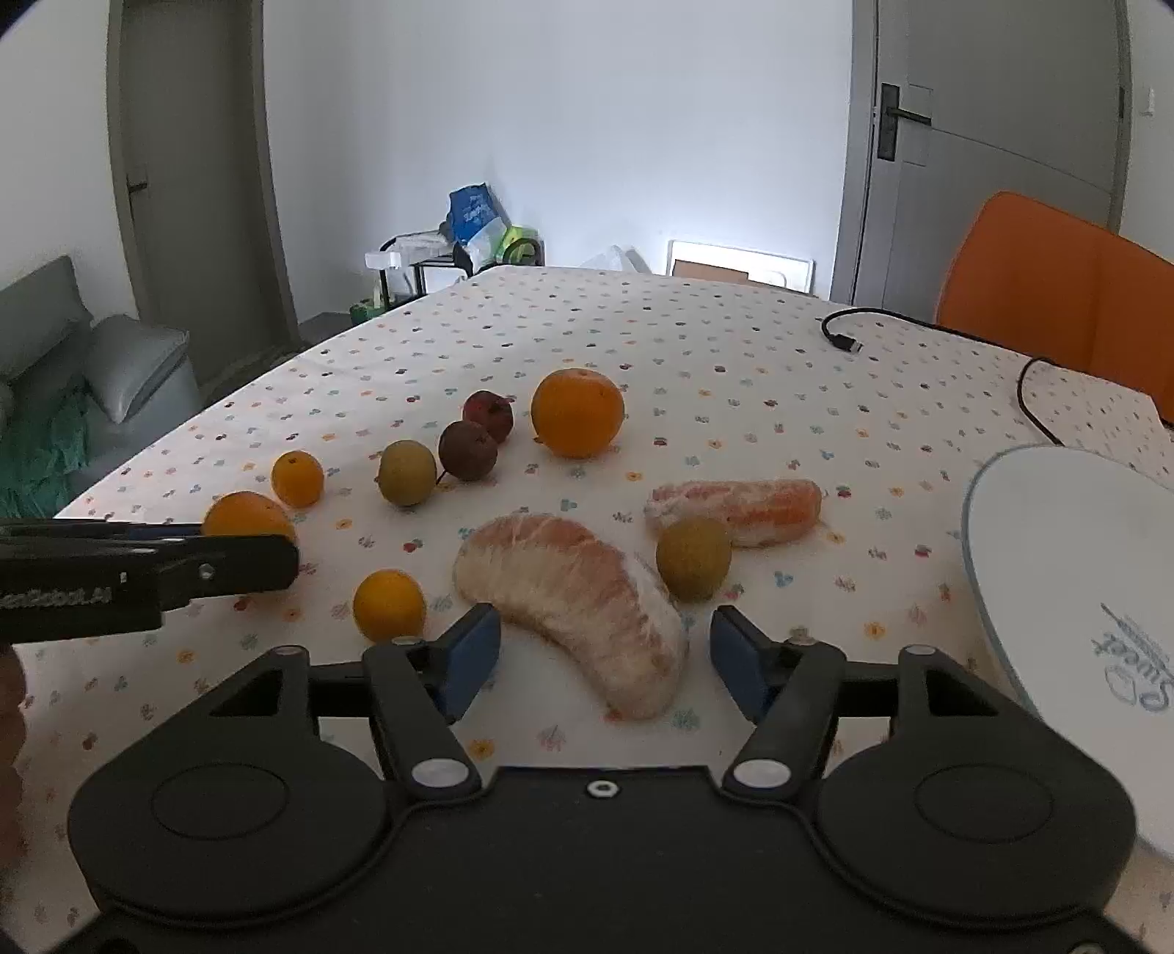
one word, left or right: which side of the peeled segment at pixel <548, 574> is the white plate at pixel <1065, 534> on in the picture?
right

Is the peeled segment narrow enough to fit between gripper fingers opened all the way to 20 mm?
no

